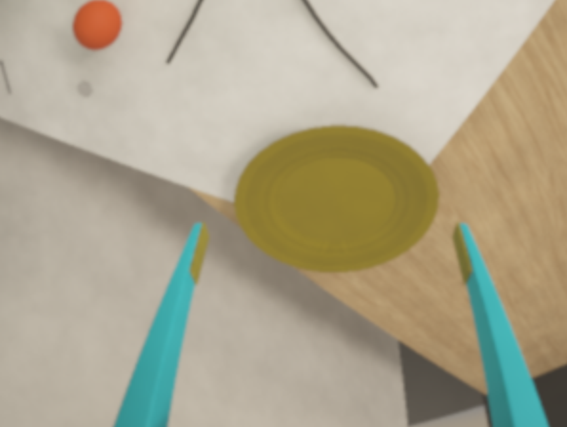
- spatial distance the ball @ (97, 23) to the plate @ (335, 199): 32.6 cm
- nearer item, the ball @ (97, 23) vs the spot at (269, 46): The ball @ (97, 23)
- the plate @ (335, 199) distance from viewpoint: 48.9 cm
